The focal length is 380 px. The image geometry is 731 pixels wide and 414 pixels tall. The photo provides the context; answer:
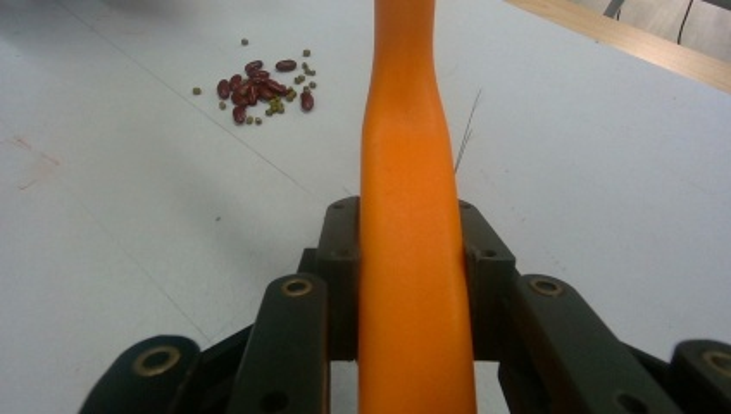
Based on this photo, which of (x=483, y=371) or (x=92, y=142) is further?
(x=92, y=142)

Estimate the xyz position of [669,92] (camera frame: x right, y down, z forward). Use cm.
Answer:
(25.1, -9.4, 30.6)

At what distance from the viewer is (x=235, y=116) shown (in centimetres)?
25.1

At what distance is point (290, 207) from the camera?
8.59 inches

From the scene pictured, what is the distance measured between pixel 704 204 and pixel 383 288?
0.272 metres

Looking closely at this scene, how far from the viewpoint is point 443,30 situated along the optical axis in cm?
33.4

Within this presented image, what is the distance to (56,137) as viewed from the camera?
0.235 m

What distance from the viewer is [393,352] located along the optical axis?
0.072m

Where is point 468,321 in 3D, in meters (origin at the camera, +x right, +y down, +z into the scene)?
(0.021, 0.023, 0.075)

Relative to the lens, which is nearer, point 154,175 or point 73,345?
point 73,345

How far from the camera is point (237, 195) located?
22.0 cm

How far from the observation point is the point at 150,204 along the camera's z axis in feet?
0.698

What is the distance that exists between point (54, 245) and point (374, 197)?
0.197m

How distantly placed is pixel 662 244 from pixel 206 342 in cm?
26.0

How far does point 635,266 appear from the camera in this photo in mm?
212

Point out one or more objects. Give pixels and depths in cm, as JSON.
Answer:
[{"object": "orange brush handle", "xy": [412, 216], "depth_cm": 8.7}]

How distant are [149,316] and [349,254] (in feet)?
0.482

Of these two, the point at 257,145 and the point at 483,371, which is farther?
the point at 257,145
